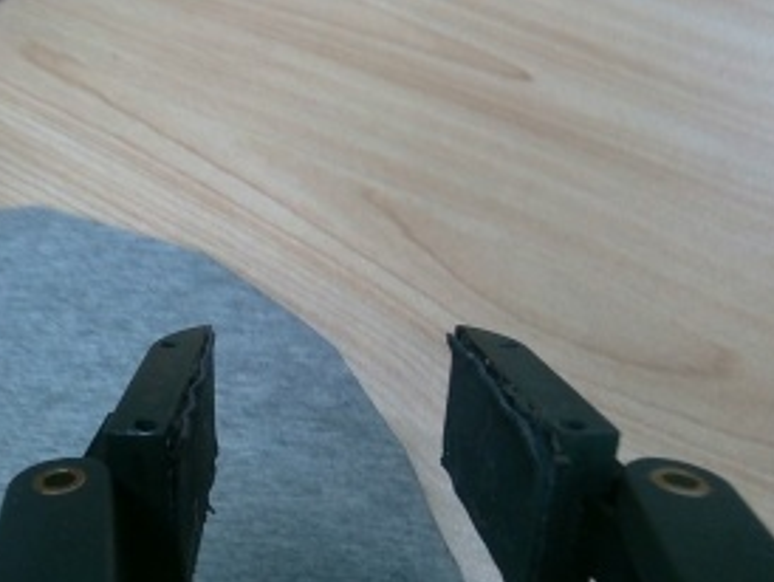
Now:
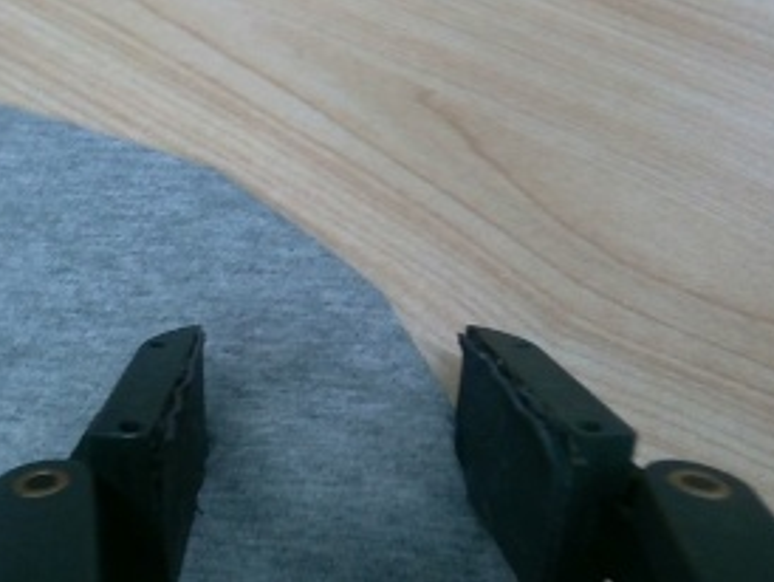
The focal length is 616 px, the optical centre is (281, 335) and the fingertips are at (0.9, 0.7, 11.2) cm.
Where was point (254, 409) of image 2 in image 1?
[237, 437]
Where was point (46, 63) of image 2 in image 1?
[73, 173]
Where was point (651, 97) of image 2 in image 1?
[542, 193]
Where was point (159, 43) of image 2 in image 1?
[162, 156]
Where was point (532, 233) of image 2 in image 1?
[452, 299]
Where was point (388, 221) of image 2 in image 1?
[340, 292]
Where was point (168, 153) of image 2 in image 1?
[170, 243]
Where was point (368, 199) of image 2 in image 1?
[325, 275]
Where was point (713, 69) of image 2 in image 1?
[590, 170]
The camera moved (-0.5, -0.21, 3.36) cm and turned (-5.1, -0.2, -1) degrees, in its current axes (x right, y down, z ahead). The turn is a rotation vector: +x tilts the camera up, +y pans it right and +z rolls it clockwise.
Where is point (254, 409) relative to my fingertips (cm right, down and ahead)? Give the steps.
Match in image 1: (237, 437)
Lens distortion: small
Without the rotation = (237, 437) rotated by (5.1, 0.2, 1) degrees = (238, 381)
Parallax in y = 381 - 409 = -28 px
Pixels from centre = 381 - 335 = 46 px
Depth = (focal length * move down - pixels from centre * move ahead) / parallax = (616 * (-0.21) - 46 * 3.36) / (-28) = (-129.36 - 154.56) / (-28) = -283.92 / (-28) = 10.1 cm
Right of the camera = (x - centre x) * depth / focal length = (254 - 281) * 10.1 / 616 = -0.4 cm
Down from the camera = (y - centre y) * depth / focal length = (409 - 335) * 10.1 / 616 = 1.2 cm
Offset = (right, down, depth) - fingertips = (-0.4, 1.2, 10.1) - (0.9, 0.7, 11.2) = (-1.3, 0.5, -1.1) cm
Between the fingers? yes
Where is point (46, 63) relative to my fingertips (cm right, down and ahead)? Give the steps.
Match in image 1: (73, 173)
Lens distortion: small
Without the rotation = (73, 173) rotated by (5.1, 0.2, 1) degrees = (73, 109)
Parallax in y = 109 - 63 = 46 px
Pixels from centre = 109 - 335 = -226 px
Depth = (focal length * move down - pixels from centre * move ahead) / parallax = (616 * (-0.21) - (-226) * 3.36) / 46 = (-129.36 - (-759.36)) / 46 = 630 / 46 = 13.7 cm
Right of the camera = (x - centre x) * depth / focal length = (46 - 281) * 13.7 / 616 = -5.2 cm
Down from the camera = (y - centre y) * depth / focal length = (63 - 335) * 13.7 / 616 = -6.0 cm
Offset = (right, down, depth) - fingertips = (-5.2, -6.0, 13.7) - (0.9, 0.7, 11.2) = (-6.1, -6.7, 2.5) cm
Between the fingers? no
